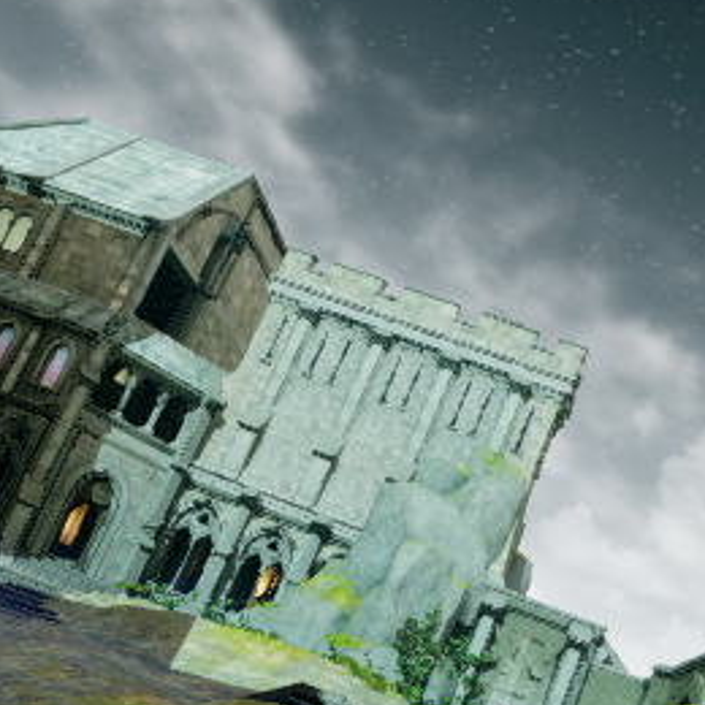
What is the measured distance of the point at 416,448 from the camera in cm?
3573

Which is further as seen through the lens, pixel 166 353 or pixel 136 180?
pixel 136 180

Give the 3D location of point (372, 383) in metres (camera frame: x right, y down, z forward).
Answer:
(0.98, 1.51, 37.54)

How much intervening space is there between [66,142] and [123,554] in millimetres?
20313

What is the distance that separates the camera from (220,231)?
43.4 meters

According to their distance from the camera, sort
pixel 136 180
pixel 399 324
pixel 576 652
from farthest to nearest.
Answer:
pixel 136 180
pixel 399 324
pixel 576 652

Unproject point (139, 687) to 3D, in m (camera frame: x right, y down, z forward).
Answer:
(-4.33, 6.82, 17.21)

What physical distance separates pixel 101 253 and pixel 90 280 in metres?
1.27

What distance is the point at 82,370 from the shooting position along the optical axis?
3475cm

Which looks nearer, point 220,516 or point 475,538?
point 475,538

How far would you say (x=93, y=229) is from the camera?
39.6 m

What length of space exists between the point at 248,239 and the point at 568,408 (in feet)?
59.7

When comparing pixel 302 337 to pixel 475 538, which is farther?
pixel 302 337

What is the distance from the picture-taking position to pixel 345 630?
31.0m

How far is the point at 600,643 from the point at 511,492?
689 centimetres

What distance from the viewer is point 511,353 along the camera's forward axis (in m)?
36.9

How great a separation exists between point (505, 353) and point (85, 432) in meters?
17.1

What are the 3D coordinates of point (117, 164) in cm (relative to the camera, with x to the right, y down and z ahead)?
(-1029, -793, 4353)

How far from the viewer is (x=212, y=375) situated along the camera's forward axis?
38613 mm

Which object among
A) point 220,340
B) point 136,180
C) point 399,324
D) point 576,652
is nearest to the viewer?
point 576,652

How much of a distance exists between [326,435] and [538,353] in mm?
9506

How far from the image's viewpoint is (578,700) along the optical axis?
30189 millimetres

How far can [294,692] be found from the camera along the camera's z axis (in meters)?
17.3
